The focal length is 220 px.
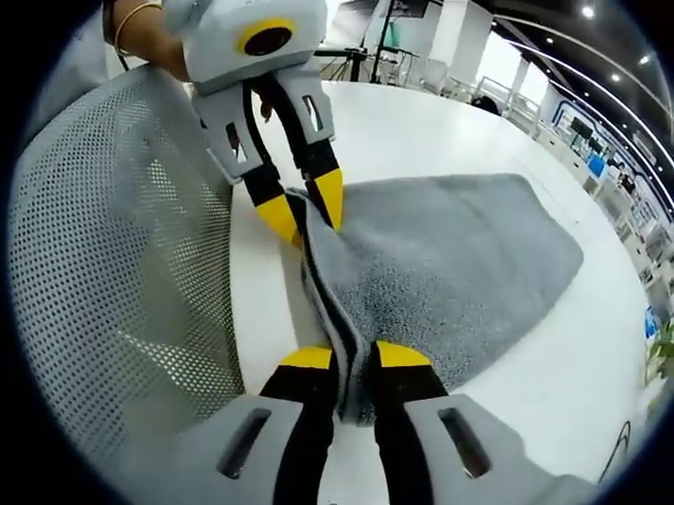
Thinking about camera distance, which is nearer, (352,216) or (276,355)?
(276,355)

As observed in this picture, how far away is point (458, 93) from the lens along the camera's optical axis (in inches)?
100.98

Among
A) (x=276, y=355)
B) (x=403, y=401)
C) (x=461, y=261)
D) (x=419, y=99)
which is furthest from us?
(x=419, y=99)

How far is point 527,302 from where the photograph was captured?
5.61 inches

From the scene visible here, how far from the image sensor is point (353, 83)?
569 millimetres

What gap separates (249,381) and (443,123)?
55.2cm

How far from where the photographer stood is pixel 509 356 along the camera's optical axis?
126mm

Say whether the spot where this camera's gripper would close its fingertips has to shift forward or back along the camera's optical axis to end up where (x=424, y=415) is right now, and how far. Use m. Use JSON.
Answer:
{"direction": "back", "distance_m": 0.080}

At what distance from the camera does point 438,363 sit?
11.4 cm

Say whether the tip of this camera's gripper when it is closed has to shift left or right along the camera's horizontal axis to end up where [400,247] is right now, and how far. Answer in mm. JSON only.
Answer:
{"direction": "right", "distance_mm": 28}

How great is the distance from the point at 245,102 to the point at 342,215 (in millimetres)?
116

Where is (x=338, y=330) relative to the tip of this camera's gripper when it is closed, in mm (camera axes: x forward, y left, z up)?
(-8, 17, 7)

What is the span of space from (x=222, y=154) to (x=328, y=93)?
1.512 feet

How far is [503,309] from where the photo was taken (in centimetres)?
13.9

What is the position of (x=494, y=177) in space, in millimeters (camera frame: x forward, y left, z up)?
(245, -196, 92)

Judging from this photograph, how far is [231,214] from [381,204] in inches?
5.31

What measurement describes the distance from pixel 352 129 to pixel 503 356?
339 millimetres

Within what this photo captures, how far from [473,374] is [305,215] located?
0.161 m

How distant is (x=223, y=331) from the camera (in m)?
0.118

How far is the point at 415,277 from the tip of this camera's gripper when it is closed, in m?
0.054

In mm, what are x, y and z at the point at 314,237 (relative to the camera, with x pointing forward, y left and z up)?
(151, 23, 6)

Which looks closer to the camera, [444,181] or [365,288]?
[365,288]

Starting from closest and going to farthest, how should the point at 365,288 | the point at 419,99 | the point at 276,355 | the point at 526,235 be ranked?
the point at 276,355, the point at 365,288, the point at 526,235, the point at 419,99

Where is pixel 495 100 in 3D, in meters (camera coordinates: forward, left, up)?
(1.946, -1.878, 1.866)

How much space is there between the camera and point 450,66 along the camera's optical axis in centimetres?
280.5

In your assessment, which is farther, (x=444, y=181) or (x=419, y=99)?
(x=419, y=99)

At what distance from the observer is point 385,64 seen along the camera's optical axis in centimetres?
172.9
